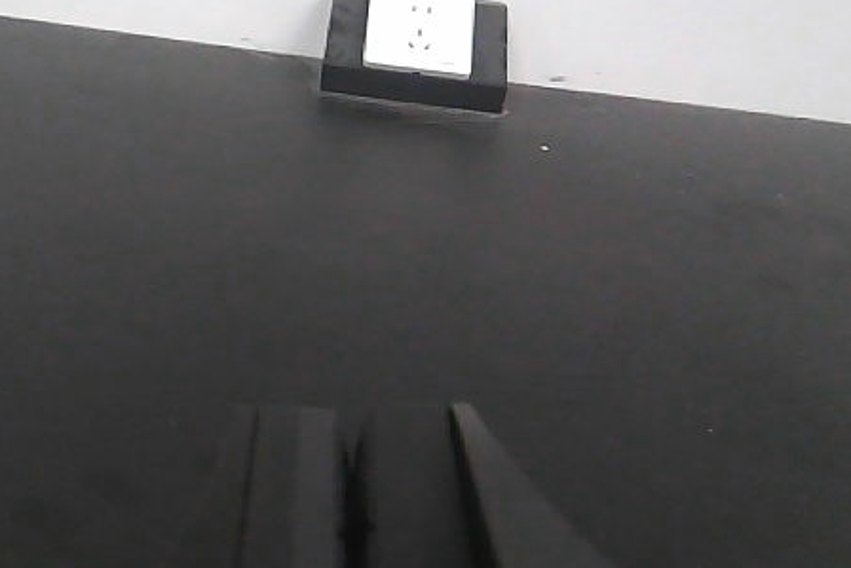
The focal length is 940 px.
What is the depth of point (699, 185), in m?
0.67
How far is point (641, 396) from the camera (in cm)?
43.6
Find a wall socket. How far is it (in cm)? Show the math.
Location: (420, 27)
Edge pixels: (366, 23), (472, 37)
Size in pixels = sqrt((472 - 366)**2 + (37 - 23)**2) = 107 px
Real size ~ 8.7 cm
Distance from the camera = focal length * real size / size in pixels = 940 * 8.7 / 107 = 76.4 cm
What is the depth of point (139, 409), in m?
0.38
